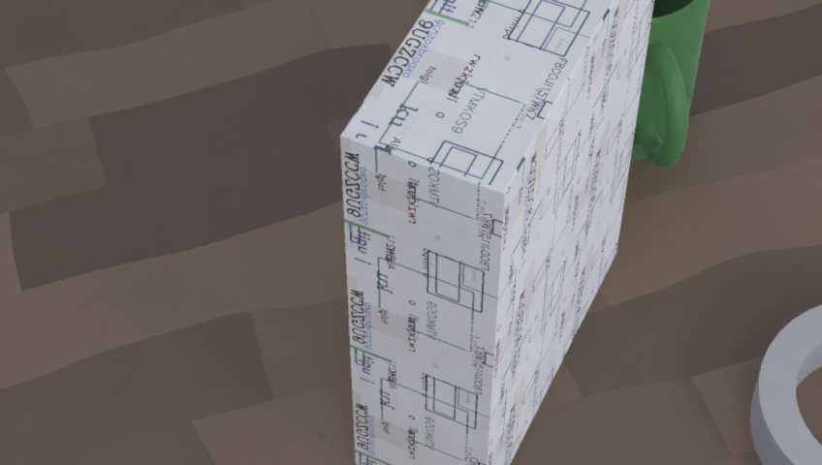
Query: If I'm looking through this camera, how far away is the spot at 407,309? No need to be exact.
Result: 636 millimeters.
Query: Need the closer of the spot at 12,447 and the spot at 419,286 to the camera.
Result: The spot at 419,286.
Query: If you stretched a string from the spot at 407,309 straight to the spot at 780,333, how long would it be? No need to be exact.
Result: 199 millimeters.
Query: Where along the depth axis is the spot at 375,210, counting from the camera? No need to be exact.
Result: 600 millimeters.
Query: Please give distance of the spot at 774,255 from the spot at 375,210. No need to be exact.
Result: 278 millimeters.
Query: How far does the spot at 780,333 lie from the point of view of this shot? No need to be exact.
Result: 753 millimeters.
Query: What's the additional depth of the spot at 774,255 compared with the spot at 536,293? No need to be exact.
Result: 144 millimeters.
